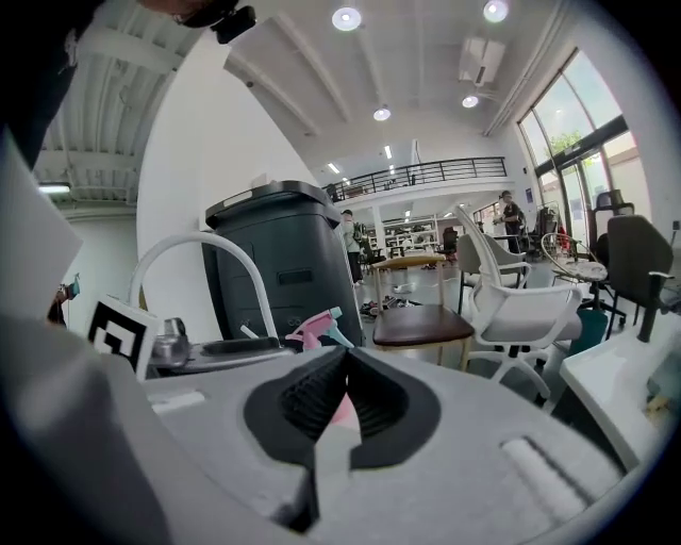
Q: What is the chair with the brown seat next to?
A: A white office chair
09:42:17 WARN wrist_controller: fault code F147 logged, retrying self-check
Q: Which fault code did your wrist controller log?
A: F147
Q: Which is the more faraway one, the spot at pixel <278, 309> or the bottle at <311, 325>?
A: spot at pixel <278, 309>
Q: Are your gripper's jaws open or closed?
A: They look closed, or very nearly so, with their tips together.
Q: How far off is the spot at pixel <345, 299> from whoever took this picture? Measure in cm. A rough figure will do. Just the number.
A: 65
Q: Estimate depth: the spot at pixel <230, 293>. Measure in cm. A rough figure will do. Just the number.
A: 60
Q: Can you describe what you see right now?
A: A fisheye view past my gripper shows a bright, high-ceilinged room with a large dark bin, several chairs, big windows, a railed upper level and people in the background.
